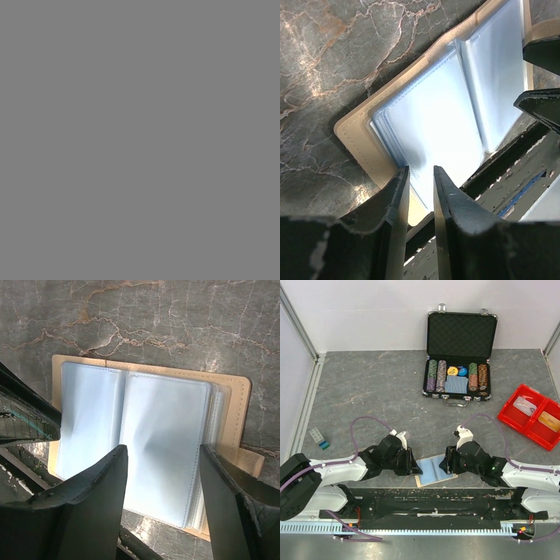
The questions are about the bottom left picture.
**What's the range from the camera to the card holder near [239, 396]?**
around 0.14 m

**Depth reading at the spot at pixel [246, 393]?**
around 0.14 m

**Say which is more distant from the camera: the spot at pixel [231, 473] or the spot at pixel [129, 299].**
the spot at pixel [129, 299]

